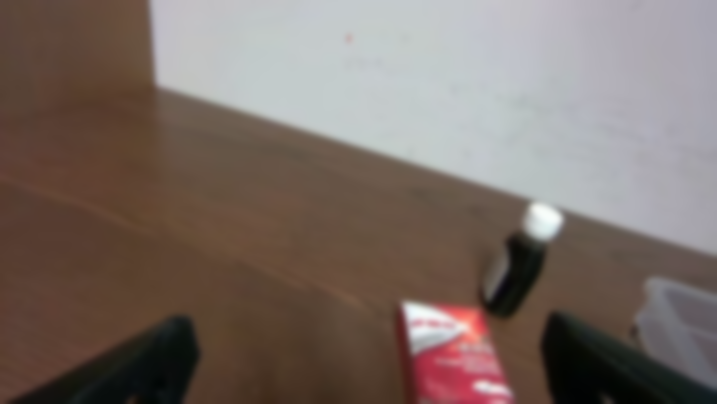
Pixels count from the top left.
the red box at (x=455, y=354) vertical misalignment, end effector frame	down: 5.4 inches
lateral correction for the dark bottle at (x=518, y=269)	right
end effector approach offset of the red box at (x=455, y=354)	4.5 inches
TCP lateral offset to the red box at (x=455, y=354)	right: 2.7 inches
